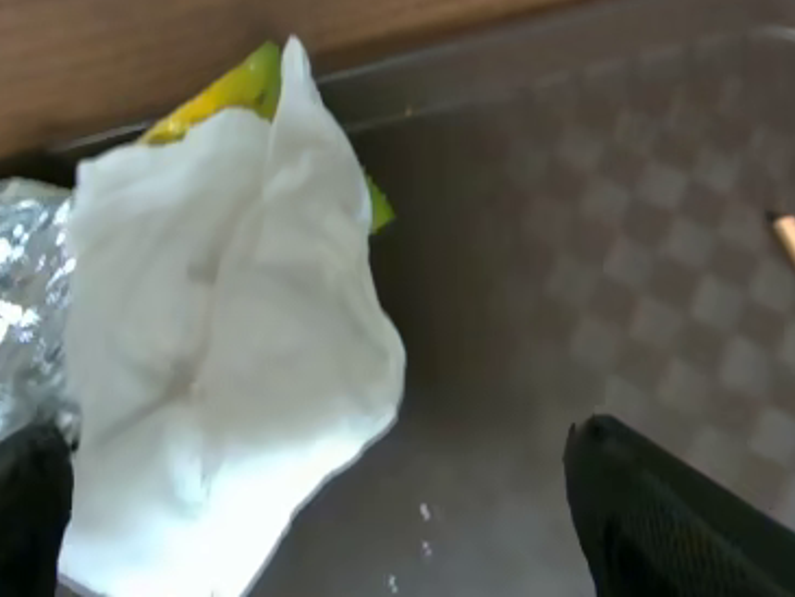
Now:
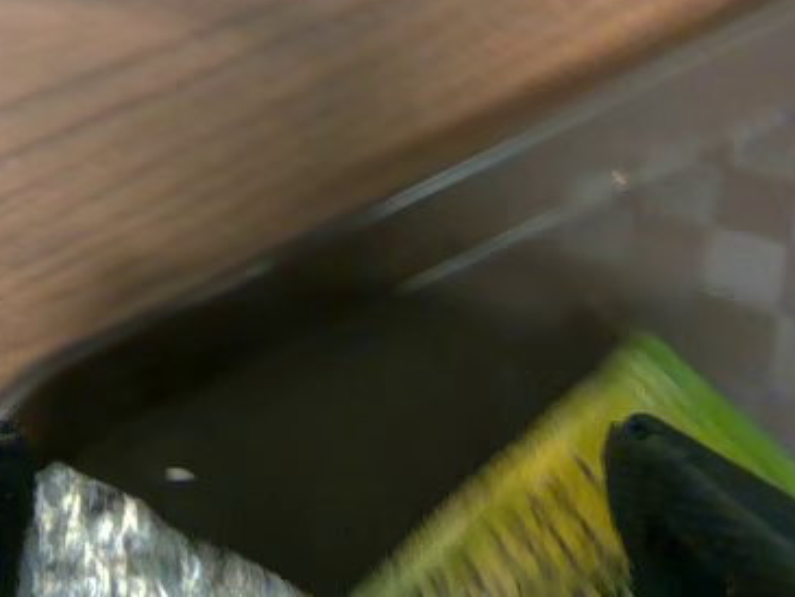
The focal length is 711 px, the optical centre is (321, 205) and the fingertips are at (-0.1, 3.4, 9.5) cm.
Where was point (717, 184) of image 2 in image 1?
[461, 127]
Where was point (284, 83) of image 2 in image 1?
out of view
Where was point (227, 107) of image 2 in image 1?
[163, 7]
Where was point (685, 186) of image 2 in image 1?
[444, 124]
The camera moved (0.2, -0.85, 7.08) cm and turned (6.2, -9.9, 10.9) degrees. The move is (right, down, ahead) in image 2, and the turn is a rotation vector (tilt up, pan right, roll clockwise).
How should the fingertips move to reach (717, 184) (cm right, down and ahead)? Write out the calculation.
Match in image 1: (461, 127)
Lens distortion: small
Corrected for the turn = (461, 127) rotated by (-6.2, 9.9, -10.9) degrees = (581, 164)
Parallax in x = 581 - 717 = -136 px
Pixels from centre = 581 - 321 = 260 px
Depth = (focal length * move right - pixels from centre * move ahead) / parallax = (711 * 0.2 - 260 * 7.08) / (-136) = (142.2 - 1840.8) / (-136) = -1698.6 / (-136) = 12.5 cm
Right of the camera = (x - centre x) * depth / focal length = (717 - 321) * 12.5 / 711 = 7.0 cm
Down from the camera = (y - centre y) * depth / focal length = (184 - 205) * 12.5 / 711 = -0.4 cm
Offset = (right, down, depth) - fingertips = (7.0, -0.4, 12.5) - (-0.1, 3.4, 9.5) = (7.1, -3.8, 3.0) cm
If I closed now, would that point be between the fingertips? no
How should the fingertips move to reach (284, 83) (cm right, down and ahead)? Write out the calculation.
Match in image 1: out of view, so can't triangulate
Estimated depth ~ 16.0 cm
Right of the camera = (x - centre x) * depth / focal length = (284 - 321) * 16.0 / 711 = -0.8 cm
Down from the camera = (y - centre y) * depth / focal length = (83 - 205) * 16.0 / 711 = -2.7 cm
Offset = (right, down, depth) - fingertips = (-0.8, -2.7, 16.0) - (-0.1, 3.4, 9.5) = (-0.7, -6.1, 6.5) cm
If I closed now, would that point be between the fingertips? no
